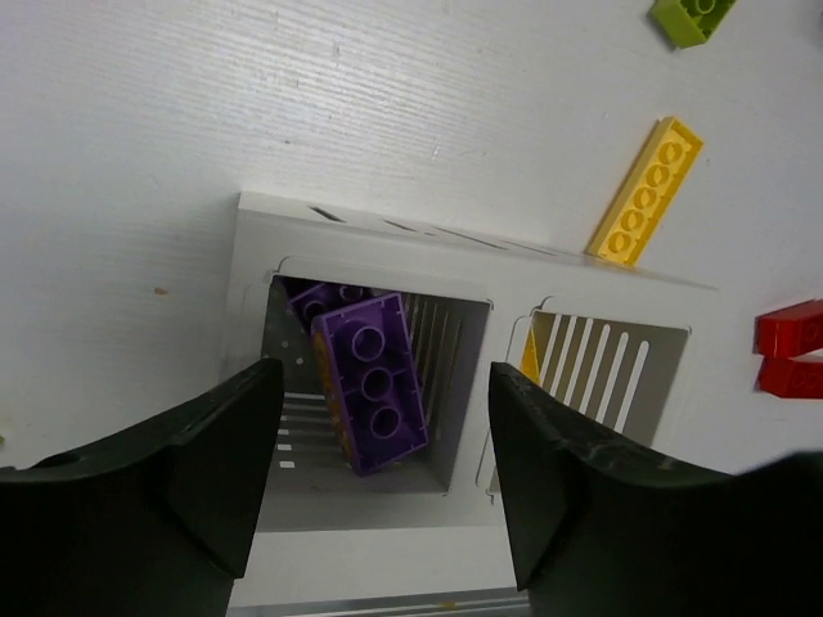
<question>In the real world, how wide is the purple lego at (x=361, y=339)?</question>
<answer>Around 0.035 m across.</answer>
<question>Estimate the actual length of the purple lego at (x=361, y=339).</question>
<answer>It's 0.061 m long.</answer>
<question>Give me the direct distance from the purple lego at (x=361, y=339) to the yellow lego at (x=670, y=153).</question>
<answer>Around 0.260 m.</answer>
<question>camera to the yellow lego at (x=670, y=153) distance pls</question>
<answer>That's 0.322 m.</answer>
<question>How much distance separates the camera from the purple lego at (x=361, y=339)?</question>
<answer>Roughly 0.182 m.</answer>
